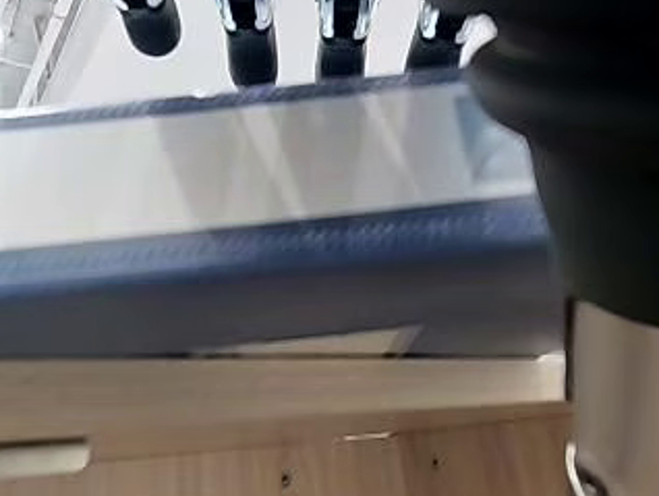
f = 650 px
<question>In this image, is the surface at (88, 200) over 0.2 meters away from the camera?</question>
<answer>nope</answer>
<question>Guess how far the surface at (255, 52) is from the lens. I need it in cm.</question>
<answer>17</answer>
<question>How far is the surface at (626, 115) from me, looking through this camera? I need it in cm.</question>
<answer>6</answer>
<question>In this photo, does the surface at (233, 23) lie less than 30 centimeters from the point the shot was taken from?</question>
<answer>yep</answer>
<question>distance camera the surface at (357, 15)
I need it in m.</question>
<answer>0.16</answer>
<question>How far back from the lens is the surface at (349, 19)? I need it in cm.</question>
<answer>16</answer>
